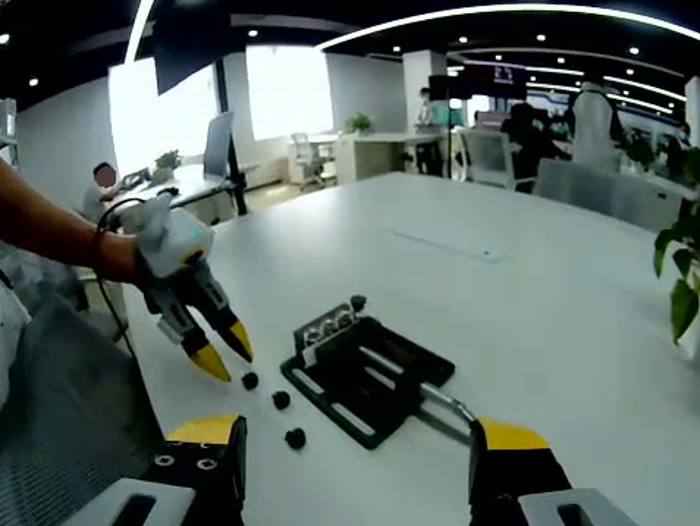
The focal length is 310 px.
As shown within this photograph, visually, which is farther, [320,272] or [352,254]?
[352,254]

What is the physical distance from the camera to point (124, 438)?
22.4cm

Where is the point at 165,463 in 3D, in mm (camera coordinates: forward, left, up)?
(63, 53, -56)

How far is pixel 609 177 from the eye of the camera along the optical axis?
29.89 inches

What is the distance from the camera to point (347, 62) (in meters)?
4.887

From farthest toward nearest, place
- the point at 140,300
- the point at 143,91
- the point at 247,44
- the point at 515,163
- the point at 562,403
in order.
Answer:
the point at 247,44
the point at 143,91
the point at 515,163
the point at 140,300
the point at 562,403

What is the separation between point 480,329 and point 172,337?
0.373 metres

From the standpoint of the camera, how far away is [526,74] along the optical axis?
2.172 m

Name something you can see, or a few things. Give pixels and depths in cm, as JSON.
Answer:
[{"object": "vise", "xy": [364, 378], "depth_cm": 29.6}]

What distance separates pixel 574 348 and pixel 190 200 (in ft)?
3.305

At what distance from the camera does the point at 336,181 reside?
14.780 ft

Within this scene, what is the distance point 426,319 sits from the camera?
41.4cm

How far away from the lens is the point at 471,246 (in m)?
0.617

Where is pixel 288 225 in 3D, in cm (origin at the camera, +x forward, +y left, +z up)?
(81.9, 16.4, 10.0)

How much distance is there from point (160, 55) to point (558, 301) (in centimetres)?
150.2

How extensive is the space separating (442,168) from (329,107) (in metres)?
2.286

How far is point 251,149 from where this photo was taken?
4.413 meters

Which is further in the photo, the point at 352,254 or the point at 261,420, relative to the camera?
the point at 352,254
